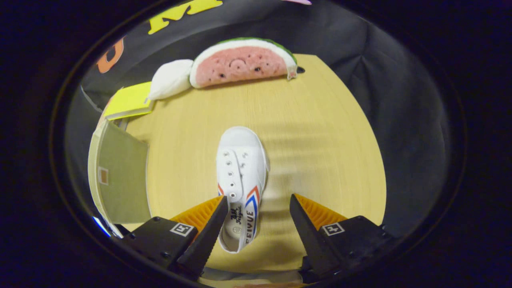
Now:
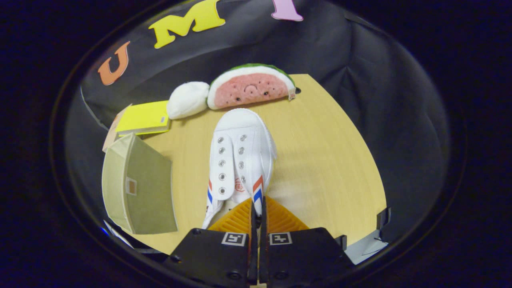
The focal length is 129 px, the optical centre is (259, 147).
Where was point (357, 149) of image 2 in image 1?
[365, 142]
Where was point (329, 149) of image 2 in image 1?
[336, 138]
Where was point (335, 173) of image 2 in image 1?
[338, 165]
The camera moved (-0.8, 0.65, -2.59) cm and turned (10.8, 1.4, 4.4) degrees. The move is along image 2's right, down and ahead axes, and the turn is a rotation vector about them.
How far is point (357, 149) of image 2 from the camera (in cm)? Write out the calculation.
Same point in image 1: (365, 142)
Lens distortion: too large to triangulate
Depth ≈ 24.7 cm
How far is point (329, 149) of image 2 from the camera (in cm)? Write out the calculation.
Same point in image 1: (336, 138)
Lens distortion: too large to triangulate
Depth ≈ 25.6 cm
